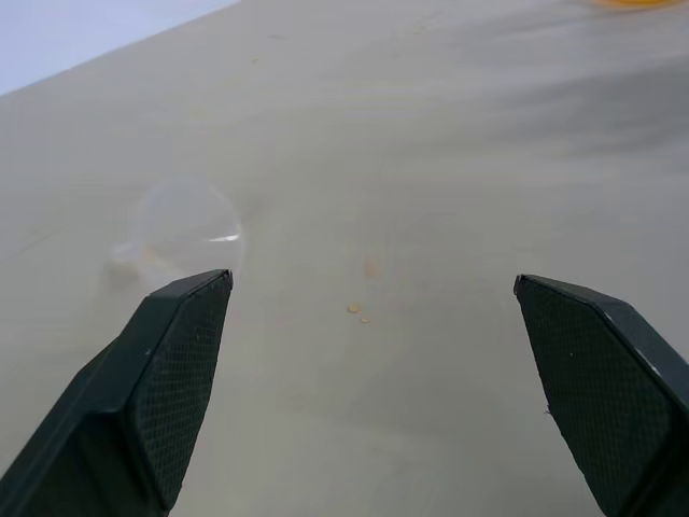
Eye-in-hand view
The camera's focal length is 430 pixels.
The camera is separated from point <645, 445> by 62 millimetres.
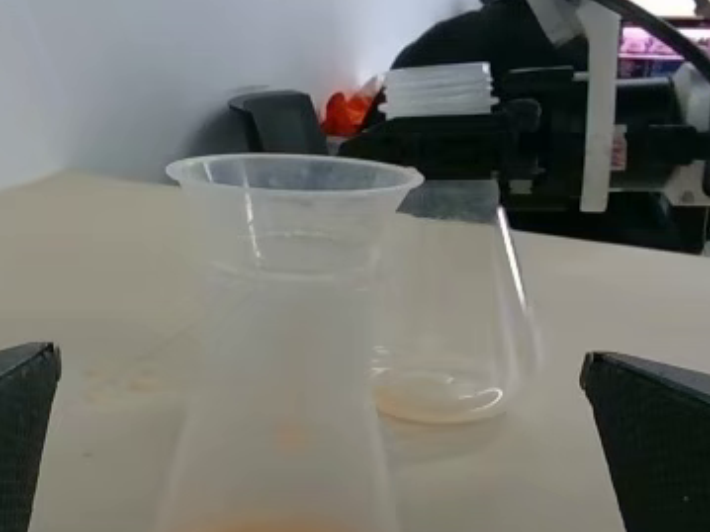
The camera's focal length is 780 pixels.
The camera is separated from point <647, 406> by 90 millimetres.
